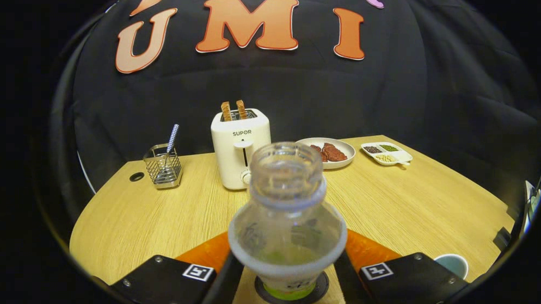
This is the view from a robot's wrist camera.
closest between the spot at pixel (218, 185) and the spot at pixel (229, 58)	the spot at pixel (218, 185)
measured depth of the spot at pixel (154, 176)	38.3 cm
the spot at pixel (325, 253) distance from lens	8.6 cm
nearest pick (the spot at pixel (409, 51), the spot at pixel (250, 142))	the spot at pixel (250, 142)
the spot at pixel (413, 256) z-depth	6.0 cm
